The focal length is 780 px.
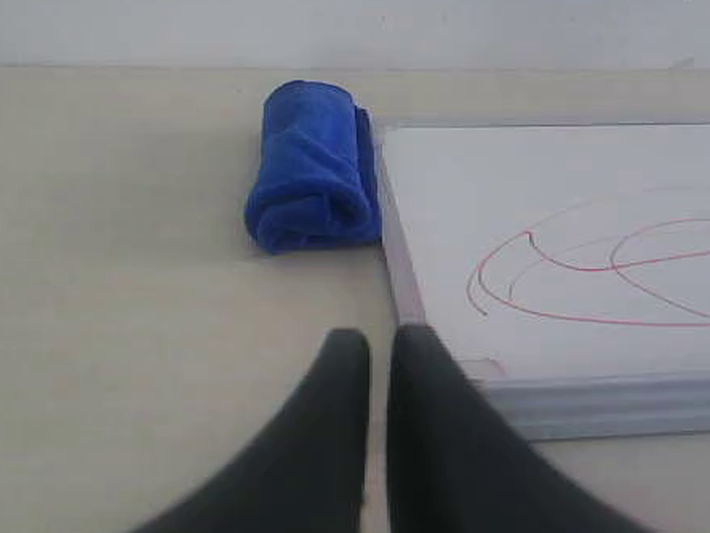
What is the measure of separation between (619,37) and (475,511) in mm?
679

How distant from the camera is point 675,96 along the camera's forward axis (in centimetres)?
64.5

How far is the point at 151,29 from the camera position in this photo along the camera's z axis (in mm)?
642

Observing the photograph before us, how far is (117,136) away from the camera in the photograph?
562mm

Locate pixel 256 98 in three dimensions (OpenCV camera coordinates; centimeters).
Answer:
(-7.8, -13.3, 61.9)

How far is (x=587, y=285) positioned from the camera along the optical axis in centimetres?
43.1

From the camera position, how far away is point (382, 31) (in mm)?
656

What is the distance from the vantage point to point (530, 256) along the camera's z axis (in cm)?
45.1

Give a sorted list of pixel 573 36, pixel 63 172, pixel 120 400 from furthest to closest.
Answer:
pixel 573 36 → pixel 63 172 → pixel 120 400

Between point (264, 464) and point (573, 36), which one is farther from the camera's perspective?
point (573, 36)

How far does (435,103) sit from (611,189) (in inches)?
6.80

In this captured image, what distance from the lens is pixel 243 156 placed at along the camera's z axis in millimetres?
545

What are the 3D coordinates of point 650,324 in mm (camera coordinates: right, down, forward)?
(153, 30, 407)

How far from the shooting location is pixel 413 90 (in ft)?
2.116

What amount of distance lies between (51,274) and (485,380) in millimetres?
238

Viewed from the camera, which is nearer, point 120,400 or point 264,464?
point 264,464

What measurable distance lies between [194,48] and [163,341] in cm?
34.4

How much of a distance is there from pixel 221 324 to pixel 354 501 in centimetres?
33.7

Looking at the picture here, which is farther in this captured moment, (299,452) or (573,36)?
(573,36)

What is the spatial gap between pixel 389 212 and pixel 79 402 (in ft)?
0.681

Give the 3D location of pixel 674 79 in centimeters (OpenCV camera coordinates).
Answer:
(28.1, -16.5, 67.7)

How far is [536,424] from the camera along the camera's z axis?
0.354 metres

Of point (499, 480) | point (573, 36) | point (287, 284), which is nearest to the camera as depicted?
point (499, 480)
